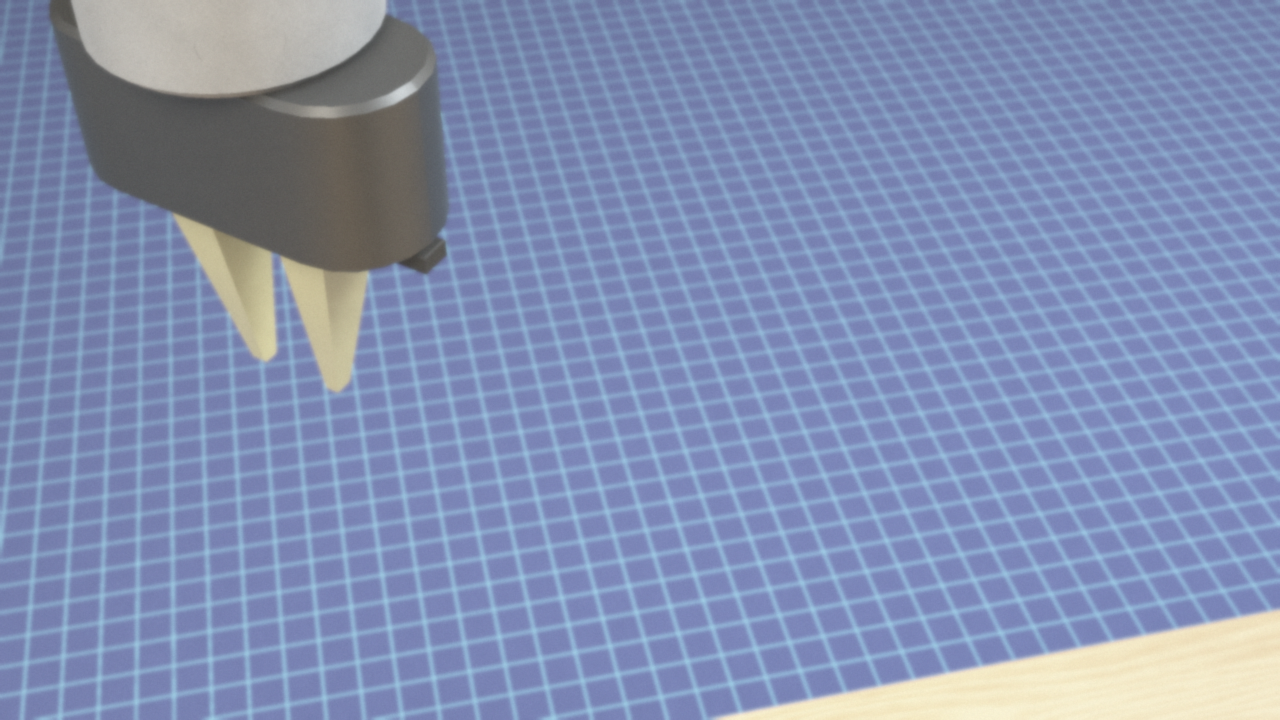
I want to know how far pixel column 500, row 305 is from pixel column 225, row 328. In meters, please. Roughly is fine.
around 0.3 metres
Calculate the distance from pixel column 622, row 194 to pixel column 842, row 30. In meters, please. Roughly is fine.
around 0.5 metres
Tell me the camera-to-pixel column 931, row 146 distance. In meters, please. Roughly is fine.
around 2.0 metres
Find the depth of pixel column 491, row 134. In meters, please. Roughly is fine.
around 2.0 metres
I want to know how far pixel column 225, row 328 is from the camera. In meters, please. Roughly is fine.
around 1.7 metres
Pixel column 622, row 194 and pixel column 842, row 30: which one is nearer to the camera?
pixel column 622, row 194
